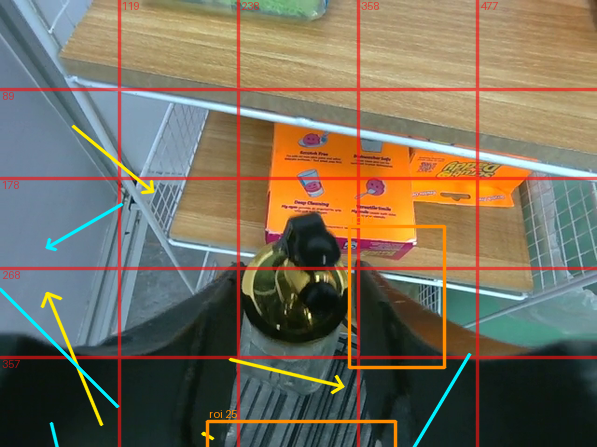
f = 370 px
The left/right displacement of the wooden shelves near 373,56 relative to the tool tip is 31 millimetres right.
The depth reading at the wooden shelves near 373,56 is 148 millimetres.
